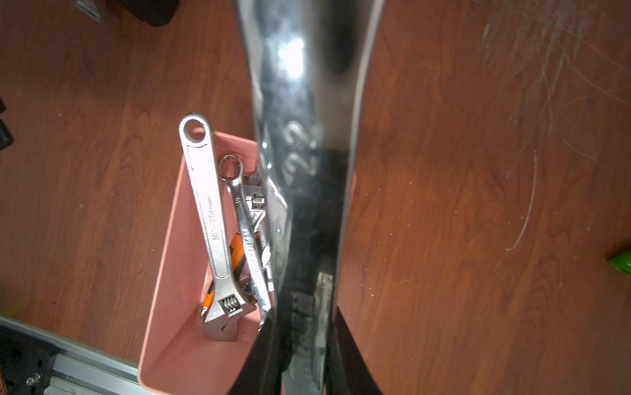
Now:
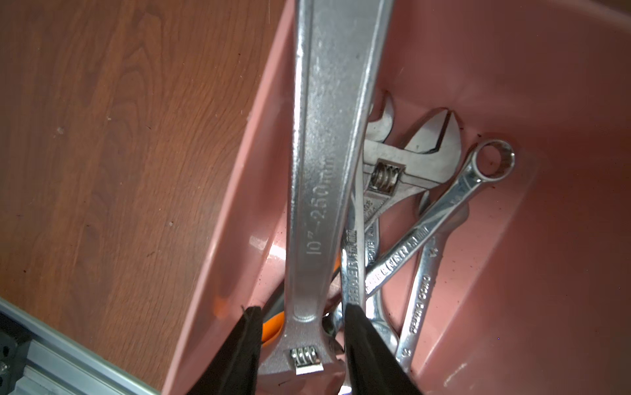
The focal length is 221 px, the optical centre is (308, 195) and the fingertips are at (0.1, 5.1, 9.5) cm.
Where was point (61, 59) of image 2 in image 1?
[83, 167]
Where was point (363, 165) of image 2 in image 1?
[245, 197]
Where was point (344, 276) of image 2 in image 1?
[247, 257]
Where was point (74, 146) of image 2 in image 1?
[91, 214]
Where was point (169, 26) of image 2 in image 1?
[145, 142]
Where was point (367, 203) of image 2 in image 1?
[253, 215]
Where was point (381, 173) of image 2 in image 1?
[256, 199]
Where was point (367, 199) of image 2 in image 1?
[253, 213]
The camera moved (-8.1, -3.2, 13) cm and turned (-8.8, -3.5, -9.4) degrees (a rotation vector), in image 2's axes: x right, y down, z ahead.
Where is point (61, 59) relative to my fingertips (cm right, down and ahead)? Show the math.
Match in image 1: (83, 167)
Lens distortion: small
Corrected for the turn = (83, 167) rotated by (8.8, 3.5, 9.4) degrees = (110, 99)
Disparity in x = 110 - 61 = 49 px
Pixels from centre = 110 - 308 = -198 px
Depth = (focal length * move right - pixels from centre * move ahead) / disparity = (221 * (-8.1) - (-198) * 13) / 49 = (-1790.1 - (-2574)) / 49 = 783.9 / 49 = 16.0 cm
Right of the camera ~ -17.9 cm
Down from the camera ~ -9.2 cm
From the fingertips = (right, down, depth) - fingertips = (-17.9, -9.2, 16.0) - (0.1, 5.1, 9.5) = (-18.0, -14.3, 6.5) cm
Would the fingertips close on that exact spot? no
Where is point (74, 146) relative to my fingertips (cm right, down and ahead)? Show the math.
Match in image 1: (91, 214)
Lens distortion: small
Corrected for the turn = (91, 214) rotated by (8.8, 3.5, 9.4) degrees = (116, 147)
Disparity in x = 116 - 74 = 42 px
Pixels from centre = 116 - 308 = -192 px
Depth = (focal length * move right - pixels from centre * move ahead) / disparity = (221 * (-8.1) - (-192) * 13) / 42 = (-1790.1 - (-2496)) / 42 = 705.9 / 42 = 16.8 cm
Right of the camera ~ -17.8 cm
Down from the camera ~ -3.5 cm
From the fingertips = (right, down, depth) - fingertips = (-17.8, -3.5, 16.8) - (0.1, 5.1, 9.5) = (-17.9, -8.6, 7.3) cm
Would the fingertips close on that exact spot? no
